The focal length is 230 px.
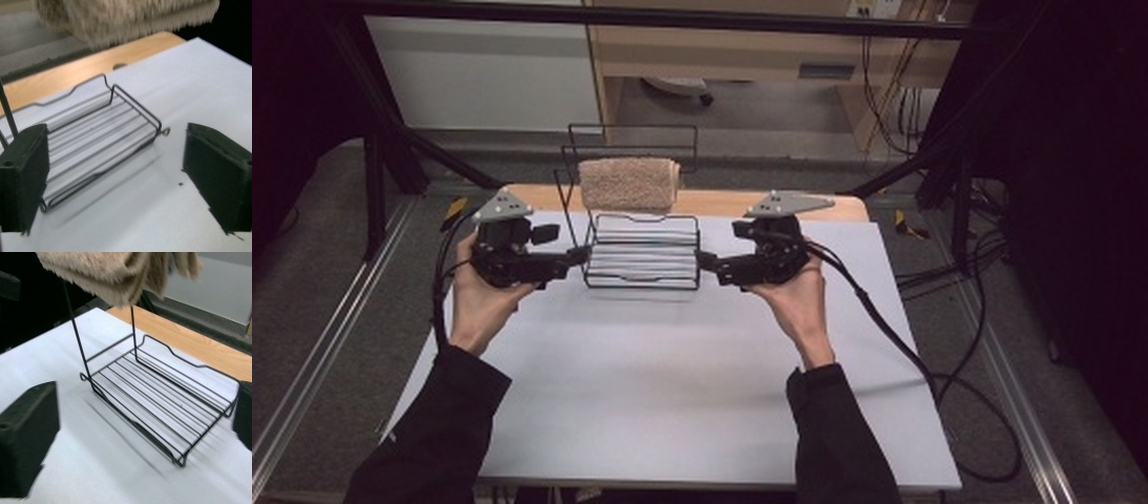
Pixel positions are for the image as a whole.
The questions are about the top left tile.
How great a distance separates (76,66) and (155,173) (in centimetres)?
30.6

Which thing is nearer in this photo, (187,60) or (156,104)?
(156,104)

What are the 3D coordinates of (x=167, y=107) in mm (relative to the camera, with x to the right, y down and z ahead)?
(74, -34, 436)

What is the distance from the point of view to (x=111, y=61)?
1.774 ft

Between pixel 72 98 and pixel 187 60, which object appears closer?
pixel 72 98

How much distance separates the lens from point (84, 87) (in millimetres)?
438

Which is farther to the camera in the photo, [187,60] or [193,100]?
[187,60]

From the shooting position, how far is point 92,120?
0.382 meters

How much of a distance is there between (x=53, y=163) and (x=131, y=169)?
111mm

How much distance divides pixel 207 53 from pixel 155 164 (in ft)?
1.265

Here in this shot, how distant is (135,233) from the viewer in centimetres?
27.2

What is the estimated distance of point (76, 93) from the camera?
16.60 inches

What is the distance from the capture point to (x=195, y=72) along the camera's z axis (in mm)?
530

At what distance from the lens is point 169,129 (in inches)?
15.53

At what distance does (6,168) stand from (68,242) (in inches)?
8.88

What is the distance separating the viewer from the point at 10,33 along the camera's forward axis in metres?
1.648

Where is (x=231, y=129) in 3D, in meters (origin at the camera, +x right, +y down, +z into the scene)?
(0.180, 0.006, 0.423)

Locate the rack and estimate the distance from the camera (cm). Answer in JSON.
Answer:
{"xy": [100, 131], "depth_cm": 36.8}

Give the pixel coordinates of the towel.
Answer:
(121, 18)
